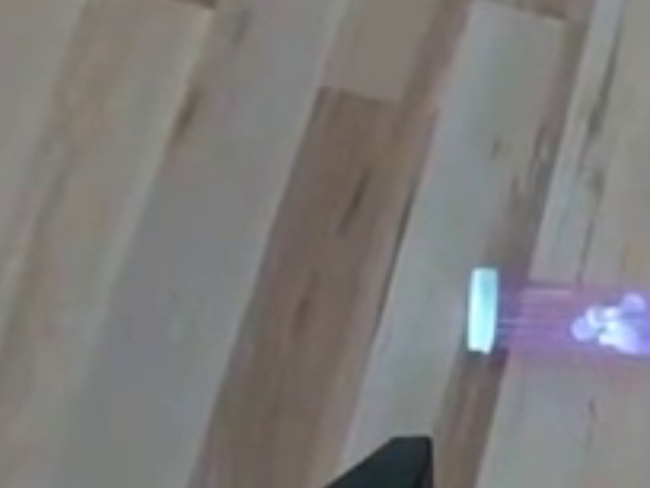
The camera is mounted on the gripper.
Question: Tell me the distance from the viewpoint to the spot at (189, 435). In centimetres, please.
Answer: 34.0 cm

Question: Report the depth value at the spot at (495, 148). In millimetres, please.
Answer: 365 mm

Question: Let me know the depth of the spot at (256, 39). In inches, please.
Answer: 15.2 in

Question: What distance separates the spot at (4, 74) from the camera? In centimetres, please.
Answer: 39.1 cm

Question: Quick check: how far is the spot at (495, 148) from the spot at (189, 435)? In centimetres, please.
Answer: 14.2 cm

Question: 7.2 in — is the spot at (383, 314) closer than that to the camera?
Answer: no

